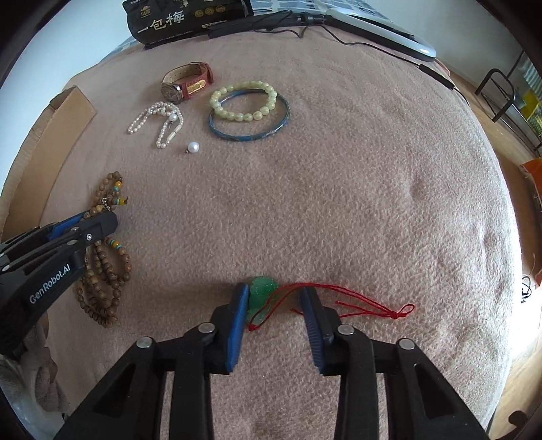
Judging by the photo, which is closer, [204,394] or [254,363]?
[204,394]

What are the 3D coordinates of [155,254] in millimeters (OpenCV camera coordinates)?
(-81, 13, 128)

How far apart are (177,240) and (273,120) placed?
0.119 m

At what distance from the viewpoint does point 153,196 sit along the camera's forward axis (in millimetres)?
140

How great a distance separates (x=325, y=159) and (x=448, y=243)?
4.74 inches

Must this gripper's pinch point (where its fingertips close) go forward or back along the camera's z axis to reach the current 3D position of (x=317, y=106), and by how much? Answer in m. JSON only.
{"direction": "forward", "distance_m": 0.029}

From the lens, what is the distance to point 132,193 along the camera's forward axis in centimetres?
14.2

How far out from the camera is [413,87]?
17.3cm

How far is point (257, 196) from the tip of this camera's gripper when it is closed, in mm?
63

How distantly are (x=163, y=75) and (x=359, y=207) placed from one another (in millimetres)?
290

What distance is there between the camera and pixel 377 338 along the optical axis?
109mm

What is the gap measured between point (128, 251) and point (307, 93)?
0.205 metres

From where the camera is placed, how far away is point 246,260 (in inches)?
4.96

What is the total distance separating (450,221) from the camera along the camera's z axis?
0.416 feet

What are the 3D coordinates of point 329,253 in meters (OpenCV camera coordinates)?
(0.035, 0.011, 0.125)

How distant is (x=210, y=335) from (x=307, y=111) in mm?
177

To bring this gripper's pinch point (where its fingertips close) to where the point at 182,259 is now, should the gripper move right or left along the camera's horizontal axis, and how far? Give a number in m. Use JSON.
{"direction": "left", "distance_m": 0.060}

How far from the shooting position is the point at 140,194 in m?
0.141

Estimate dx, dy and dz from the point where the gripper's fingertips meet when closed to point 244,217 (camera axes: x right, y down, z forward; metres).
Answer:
(-0.019, -0.048, 0.003)

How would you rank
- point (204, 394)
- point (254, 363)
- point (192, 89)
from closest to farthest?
point (204, 394) < point (254, 363) < point (192, 89)

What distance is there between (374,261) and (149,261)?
0.496 feet

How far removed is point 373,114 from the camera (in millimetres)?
155

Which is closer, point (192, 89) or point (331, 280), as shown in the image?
point (331, 280)

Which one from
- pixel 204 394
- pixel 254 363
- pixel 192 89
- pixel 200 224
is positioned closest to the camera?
pixel 204 394

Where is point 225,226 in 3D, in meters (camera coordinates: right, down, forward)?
(-0.030, -0.005, 0.131)

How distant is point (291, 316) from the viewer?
0.383ft

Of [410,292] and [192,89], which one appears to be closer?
[410,292]
